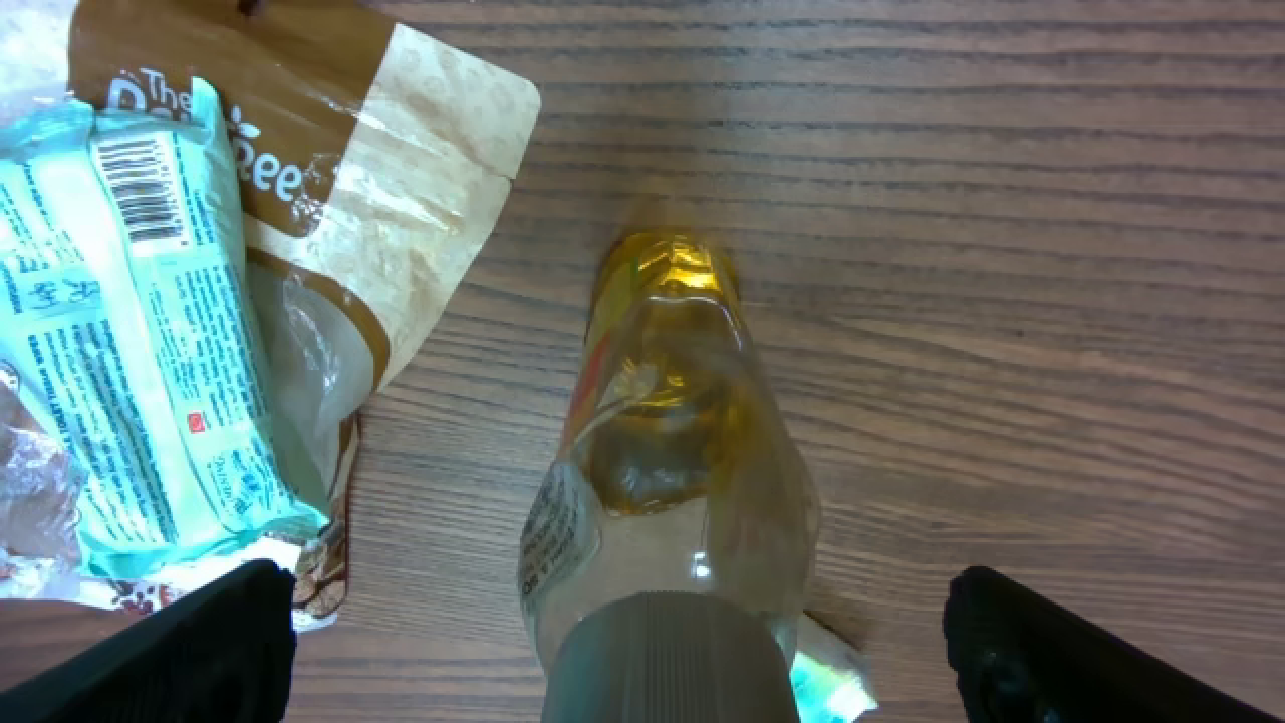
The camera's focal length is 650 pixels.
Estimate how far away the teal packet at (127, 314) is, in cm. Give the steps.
Physical span ≈ 12.3 cm
Edges: (73, 103), (190, 559)
Apparent span = sqrt((190 - 73)^2 + (559 - 103)^2) = 471 px
Depth = focal length * physical span / apparent span = 650 * 12.3 / 471 = 17.0 cm
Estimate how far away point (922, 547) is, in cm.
24.4
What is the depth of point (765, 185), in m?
0.195
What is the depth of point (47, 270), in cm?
16.0
